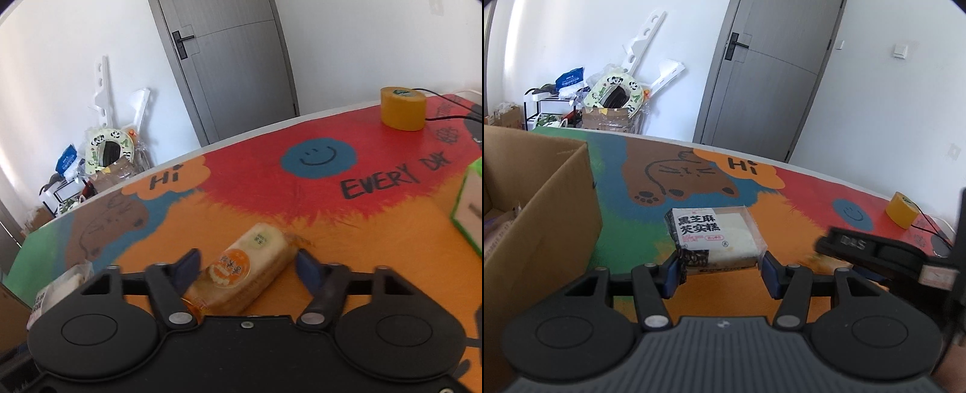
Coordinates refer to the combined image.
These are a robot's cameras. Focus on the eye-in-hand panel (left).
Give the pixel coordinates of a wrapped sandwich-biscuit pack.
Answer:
[244, 272]

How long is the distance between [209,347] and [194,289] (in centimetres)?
9.8

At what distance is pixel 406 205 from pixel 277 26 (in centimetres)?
173.4

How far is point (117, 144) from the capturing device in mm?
1348

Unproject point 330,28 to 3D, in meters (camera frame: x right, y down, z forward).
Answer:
(0.413, -0.850, 0.825)

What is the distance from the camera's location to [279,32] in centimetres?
134.1

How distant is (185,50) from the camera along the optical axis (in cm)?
130.9

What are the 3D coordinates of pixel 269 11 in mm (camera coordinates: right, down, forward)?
(163, -1394, 1230)

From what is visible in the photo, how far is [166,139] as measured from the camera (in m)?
1.667

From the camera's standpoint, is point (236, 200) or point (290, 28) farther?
point (290, 28)

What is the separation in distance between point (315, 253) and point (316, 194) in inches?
2.71

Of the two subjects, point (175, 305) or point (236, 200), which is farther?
point (236, 200)

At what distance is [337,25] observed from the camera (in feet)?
2.500

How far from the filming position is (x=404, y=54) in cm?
50.6

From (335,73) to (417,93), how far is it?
0.928 metres

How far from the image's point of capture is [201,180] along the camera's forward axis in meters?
0.289

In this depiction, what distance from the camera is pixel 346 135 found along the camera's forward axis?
0.936 ft

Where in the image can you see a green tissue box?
(470,212)

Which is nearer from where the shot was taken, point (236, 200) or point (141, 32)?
point (236, 200)
